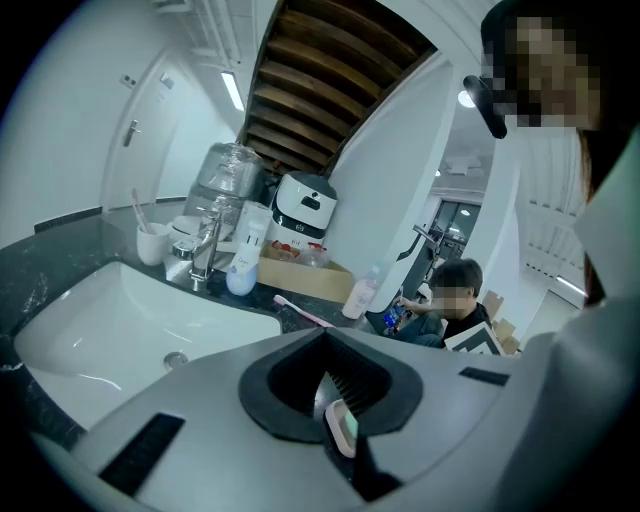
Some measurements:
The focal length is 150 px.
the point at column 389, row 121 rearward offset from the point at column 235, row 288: 80.2 centimetres
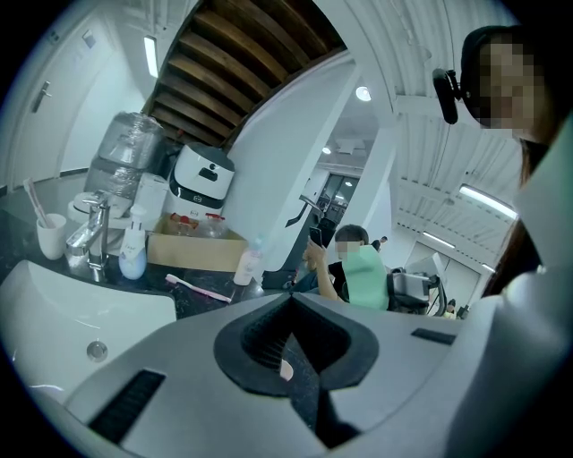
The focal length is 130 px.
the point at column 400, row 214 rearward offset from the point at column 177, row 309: 365.6 centimetres
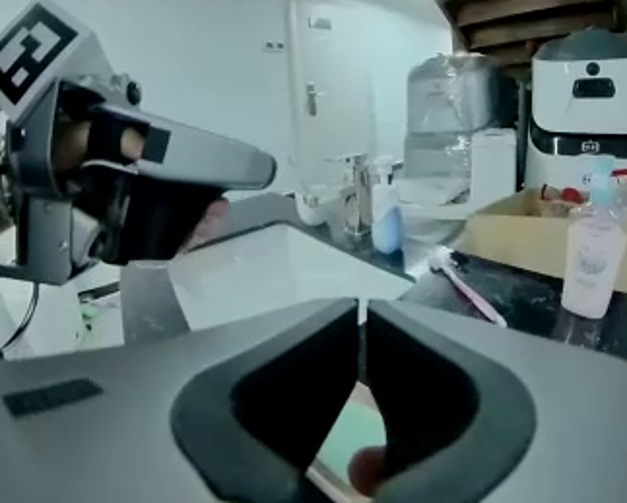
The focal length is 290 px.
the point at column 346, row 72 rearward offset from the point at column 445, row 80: 147.8 centimetres
